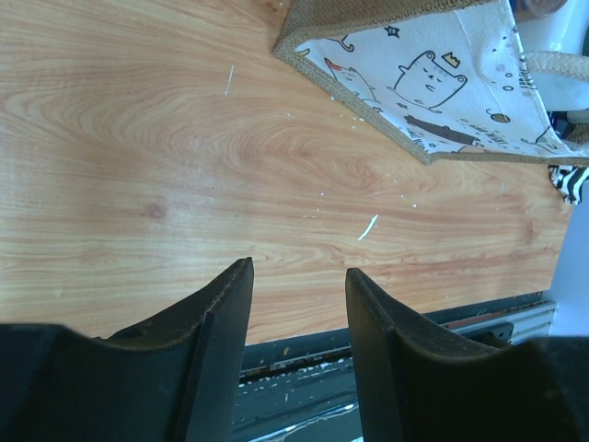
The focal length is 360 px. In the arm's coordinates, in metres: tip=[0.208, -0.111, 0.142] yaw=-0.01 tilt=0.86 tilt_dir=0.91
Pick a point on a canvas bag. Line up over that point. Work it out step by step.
Canvas bag: at (436, 73)
Going straight down, the gripper lands at: (192, 212)
Error right in the picture ≈ 0.109 m
Error up in the picture ≈ 0.092 m
Picture right, in the arm's axes = (cos(yaw), sin(yaw)) = (cos(-0.01), sin(-0.01)) = (1.000, -0.010)
Picture up, in the arm's axes = (-sin(yaw), cos(yaw)) = (0.010, 1.000)
Move = error right * picture right + error up * picture up = 0.109 * (1.000, -0.010) + 0.092 * (0.010, 1.000) = (0.110, 0.091) m
Target = tip + move = (0.208, -0.111) + (0.110, 0.091) = (0.318, -0.020) m
Length of the move = sqrt(0.110^2 + 0.091^2) = 0.143 m
Already lined up (within 0.02 m)? 0.143 >= 0.02, so no
